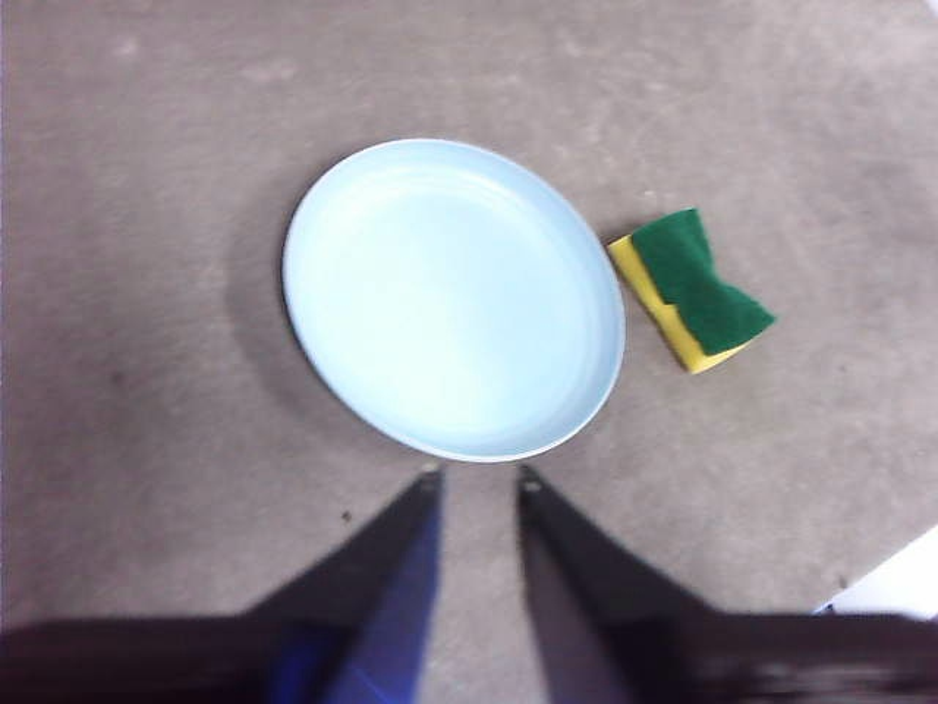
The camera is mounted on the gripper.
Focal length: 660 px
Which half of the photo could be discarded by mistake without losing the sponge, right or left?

left

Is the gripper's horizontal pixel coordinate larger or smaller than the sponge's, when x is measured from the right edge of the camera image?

larger

